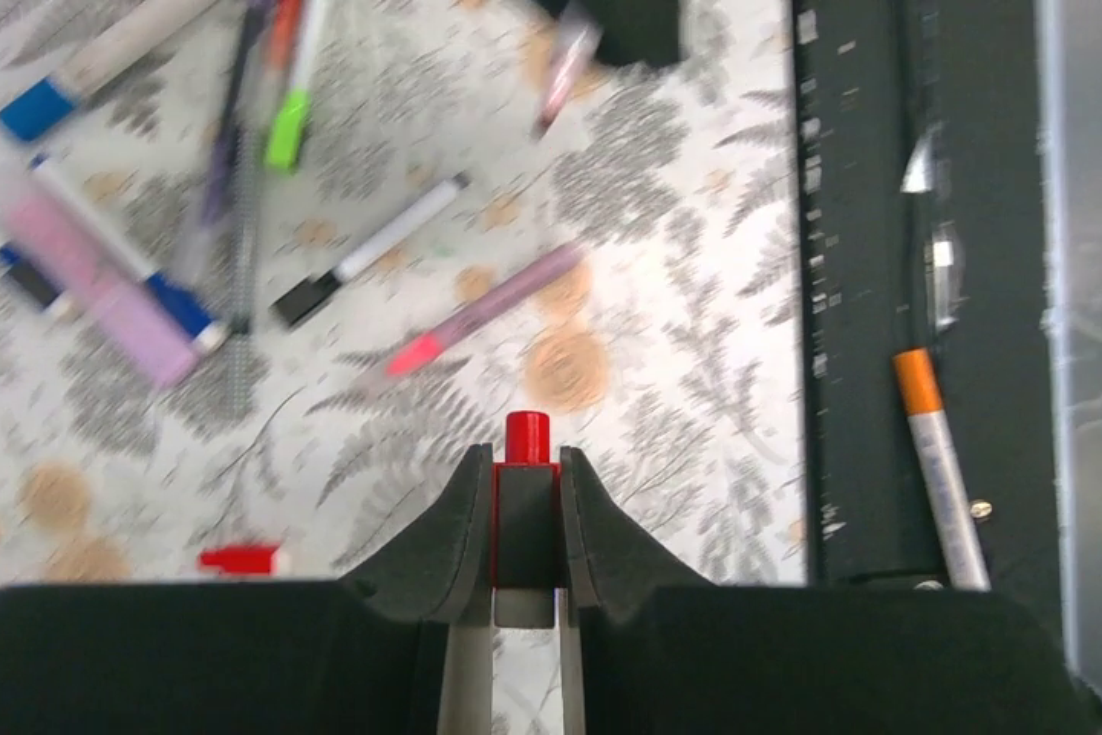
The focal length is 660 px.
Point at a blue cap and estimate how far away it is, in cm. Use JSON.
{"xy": [43, 106], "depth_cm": 28.4}
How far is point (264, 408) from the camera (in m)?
0.300
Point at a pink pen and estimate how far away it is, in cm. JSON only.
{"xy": [129, 317], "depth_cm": 28.0}
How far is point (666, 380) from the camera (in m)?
0.313
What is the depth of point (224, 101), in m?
0.293
